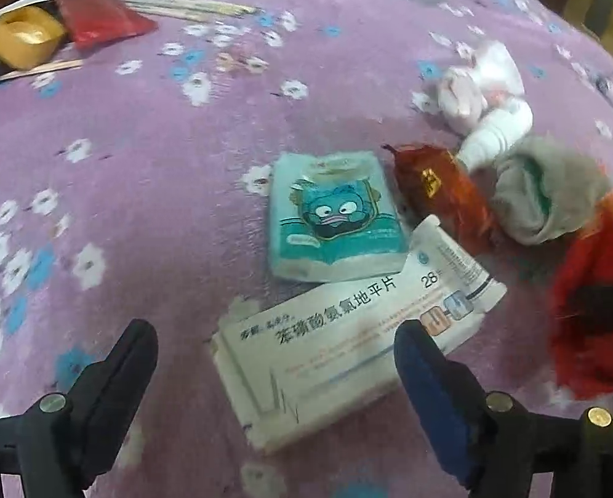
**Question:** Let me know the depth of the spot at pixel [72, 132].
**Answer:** 22 cm.

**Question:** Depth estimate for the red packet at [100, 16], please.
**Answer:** 28 cm.

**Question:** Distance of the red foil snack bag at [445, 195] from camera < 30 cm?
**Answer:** Yes.

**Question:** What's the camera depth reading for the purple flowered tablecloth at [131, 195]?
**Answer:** 19 cm.

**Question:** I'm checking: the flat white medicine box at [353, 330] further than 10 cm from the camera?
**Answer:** Yes.

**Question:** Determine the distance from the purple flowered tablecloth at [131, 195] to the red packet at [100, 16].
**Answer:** 24 cm.

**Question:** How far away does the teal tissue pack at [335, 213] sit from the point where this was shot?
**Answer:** 17 cm.

